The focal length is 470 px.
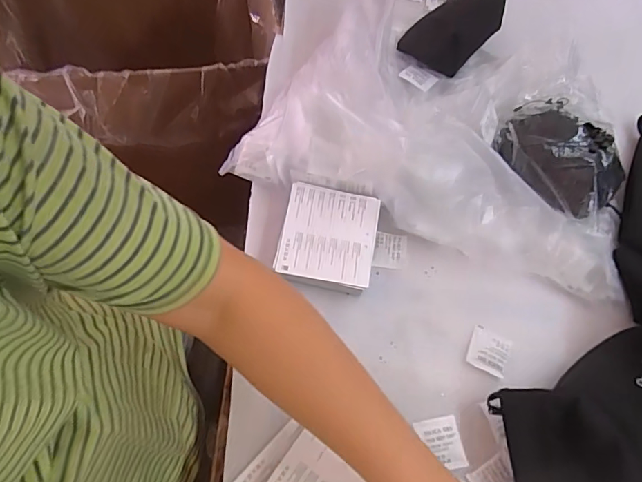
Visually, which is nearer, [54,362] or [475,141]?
[54,362]

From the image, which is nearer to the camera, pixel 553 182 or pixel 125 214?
pixel 125 214

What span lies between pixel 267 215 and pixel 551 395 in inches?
12.50

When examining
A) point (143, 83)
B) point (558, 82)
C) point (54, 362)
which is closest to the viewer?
point (54, 362)

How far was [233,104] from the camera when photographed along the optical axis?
2.772 ft

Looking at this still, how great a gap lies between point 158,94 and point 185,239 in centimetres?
61.9

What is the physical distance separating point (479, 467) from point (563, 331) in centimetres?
16.0

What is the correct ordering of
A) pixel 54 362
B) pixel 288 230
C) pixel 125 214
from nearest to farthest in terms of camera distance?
pixel 125 214
pixel 54 362
pixel 288 230

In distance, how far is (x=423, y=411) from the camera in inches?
17.13

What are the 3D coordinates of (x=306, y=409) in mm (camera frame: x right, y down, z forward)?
(-9, 112, 325)

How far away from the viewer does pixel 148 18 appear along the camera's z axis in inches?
43.94

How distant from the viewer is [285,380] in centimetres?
31.8

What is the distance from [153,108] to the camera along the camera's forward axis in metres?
0.823

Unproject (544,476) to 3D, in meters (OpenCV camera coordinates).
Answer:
(0.188, 0.197, 0.404)

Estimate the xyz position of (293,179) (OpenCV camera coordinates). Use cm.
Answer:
(-2.8, -6.6, 49.3)

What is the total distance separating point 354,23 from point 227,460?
0.466 metres

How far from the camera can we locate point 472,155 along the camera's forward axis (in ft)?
1.465

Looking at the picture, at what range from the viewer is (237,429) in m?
0.411

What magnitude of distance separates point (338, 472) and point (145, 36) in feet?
3.632

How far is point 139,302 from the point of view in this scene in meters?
0.271

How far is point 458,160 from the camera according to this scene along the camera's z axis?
440 mm

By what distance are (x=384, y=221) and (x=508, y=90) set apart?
0.218 metres

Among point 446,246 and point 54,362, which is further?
point 446,246
